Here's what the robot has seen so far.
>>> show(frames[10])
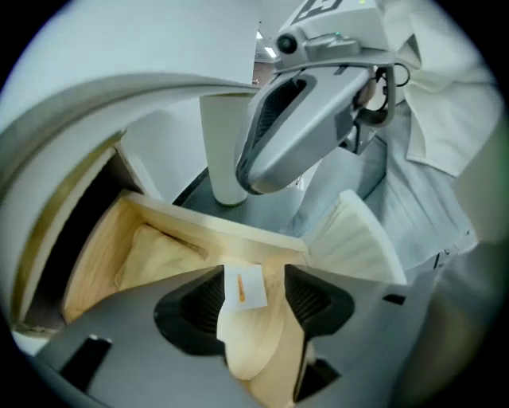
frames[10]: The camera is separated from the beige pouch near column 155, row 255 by 16.8 centimetres.
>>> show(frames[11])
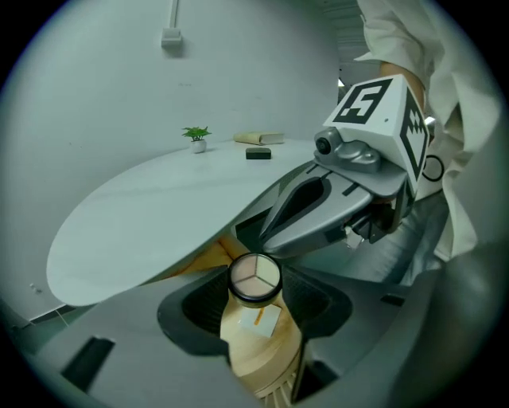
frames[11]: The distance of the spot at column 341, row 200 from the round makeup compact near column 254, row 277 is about 9.4 centimetres.
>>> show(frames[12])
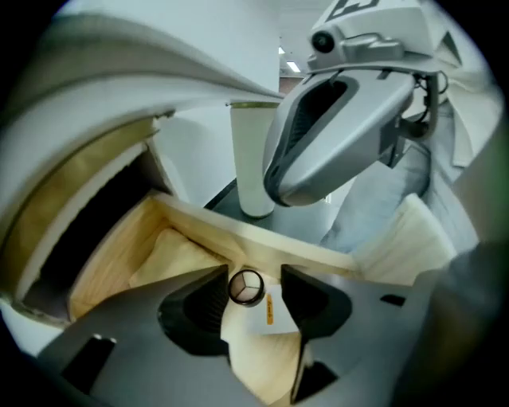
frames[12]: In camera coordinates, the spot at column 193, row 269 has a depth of 16.2 centimetres.
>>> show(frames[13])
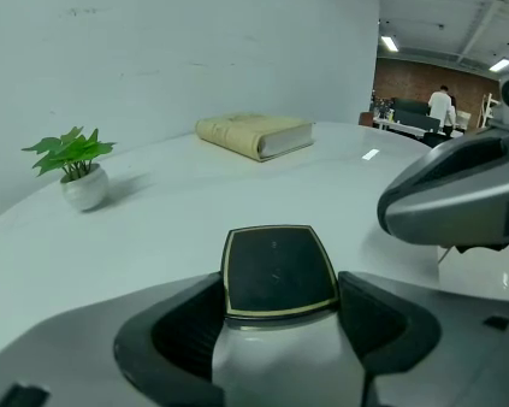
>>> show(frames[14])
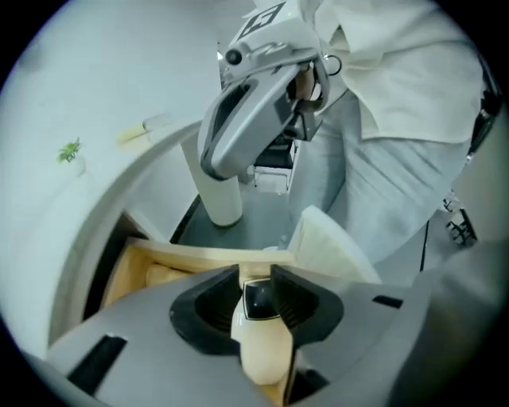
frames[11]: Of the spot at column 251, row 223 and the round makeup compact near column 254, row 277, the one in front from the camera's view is the round makeup compact near column 254, row 277.
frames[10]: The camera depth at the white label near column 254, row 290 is 16.9 centimetres.
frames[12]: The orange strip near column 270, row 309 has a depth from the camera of 13.0 centimetres.
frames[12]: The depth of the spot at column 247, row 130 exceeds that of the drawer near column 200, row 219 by 39.1 centimetres.
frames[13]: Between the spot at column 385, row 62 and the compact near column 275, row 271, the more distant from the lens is the spot at column 385, row 62.
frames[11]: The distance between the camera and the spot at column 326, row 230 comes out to 8.1 centimetres.
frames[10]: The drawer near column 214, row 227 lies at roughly 13.0 centimetres from the camera.
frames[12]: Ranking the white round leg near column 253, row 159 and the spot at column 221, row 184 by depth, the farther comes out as the spot at column 221, row 184.
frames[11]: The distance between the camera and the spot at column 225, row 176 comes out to 21.2 centimetres.
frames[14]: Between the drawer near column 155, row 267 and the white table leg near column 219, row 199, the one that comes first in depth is the drawer.
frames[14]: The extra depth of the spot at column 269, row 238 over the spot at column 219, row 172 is 84.9 centimetres.
